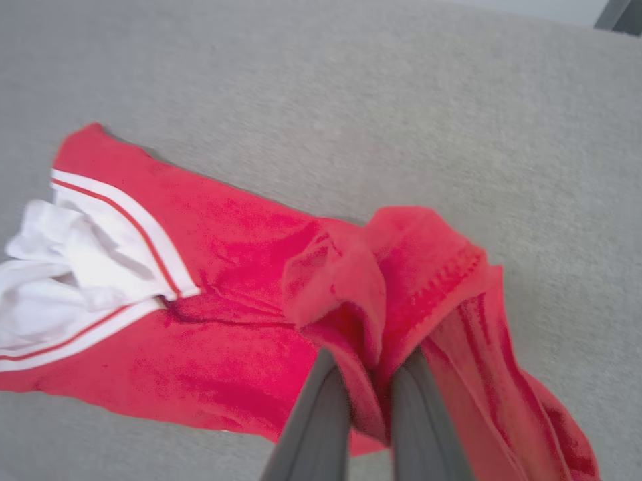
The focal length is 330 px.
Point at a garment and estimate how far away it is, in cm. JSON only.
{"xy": [228, 267], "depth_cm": 21.8}
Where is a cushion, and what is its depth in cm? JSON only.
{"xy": [608, 201], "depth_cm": 22.5}
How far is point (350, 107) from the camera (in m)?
0.259
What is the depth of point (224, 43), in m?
0.290
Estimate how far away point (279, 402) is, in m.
0.202
